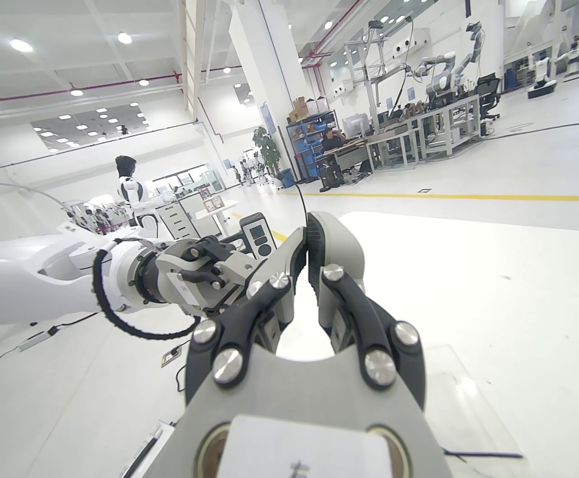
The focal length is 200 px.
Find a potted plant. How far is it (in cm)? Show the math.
Position in the image: (262, 138)
Edge pixels: (257, 128), (279, 171)
Span in pixels = sqrt((279 - 257)**2 + (171 - 128)**2) = 48 px
Physical span ~ 126.2 cm
Distance from the camera = focal length * physical span / span in pixels = 200 * 126.2 / 48 = 525.8 cm
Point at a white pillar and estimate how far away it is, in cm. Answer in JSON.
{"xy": [262, 39], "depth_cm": 400.2}
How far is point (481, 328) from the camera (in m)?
0.268
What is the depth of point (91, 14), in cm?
367.7
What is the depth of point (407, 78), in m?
3.956
